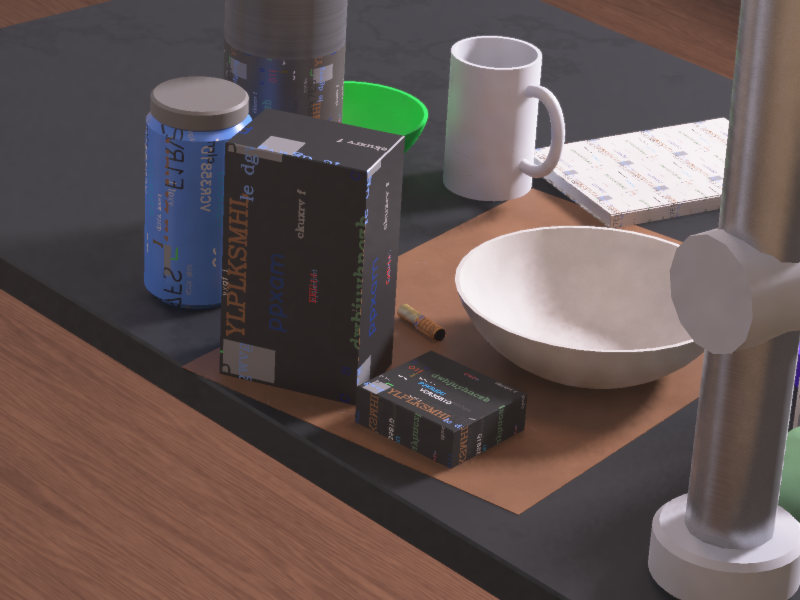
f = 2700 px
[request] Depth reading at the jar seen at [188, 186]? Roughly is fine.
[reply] 1.9 m.
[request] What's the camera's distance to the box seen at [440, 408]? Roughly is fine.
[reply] 1.7 m.
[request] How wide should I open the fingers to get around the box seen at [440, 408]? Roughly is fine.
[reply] 0.1 m.
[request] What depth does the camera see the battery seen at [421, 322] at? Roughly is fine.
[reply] 1.9 m.
